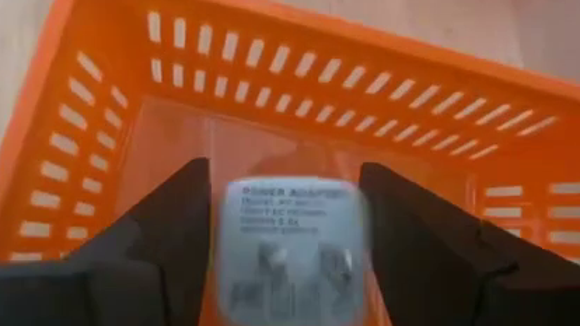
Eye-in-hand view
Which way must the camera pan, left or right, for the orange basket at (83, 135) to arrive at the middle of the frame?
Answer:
Left.
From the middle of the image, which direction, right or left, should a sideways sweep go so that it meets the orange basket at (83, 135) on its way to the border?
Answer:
Left.
